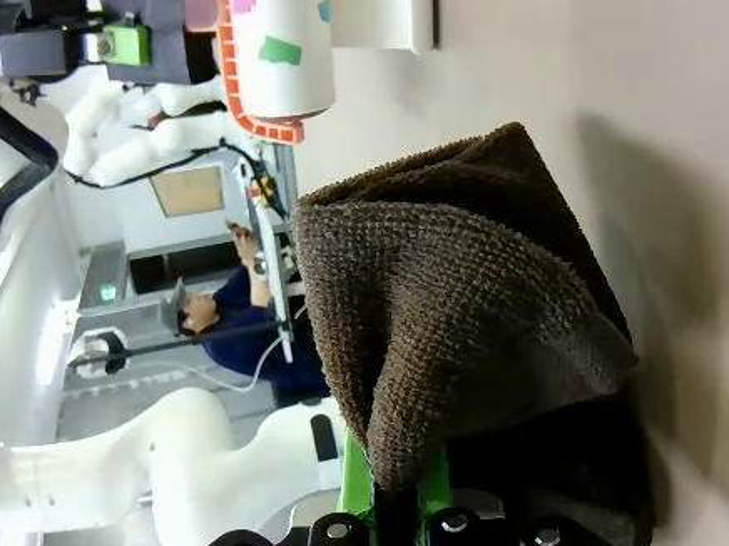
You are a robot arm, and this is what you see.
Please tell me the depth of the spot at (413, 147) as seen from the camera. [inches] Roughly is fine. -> roughly 13 inches
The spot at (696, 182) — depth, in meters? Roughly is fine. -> roughly 0.13 meters
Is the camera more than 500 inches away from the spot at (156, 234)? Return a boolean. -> false
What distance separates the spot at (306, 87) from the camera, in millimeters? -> roughly 273 millimeters
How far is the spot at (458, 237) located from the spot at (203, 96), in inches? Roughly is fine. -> roughly 93 inches
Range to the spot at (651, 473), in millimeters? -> roughly 169 millimeters
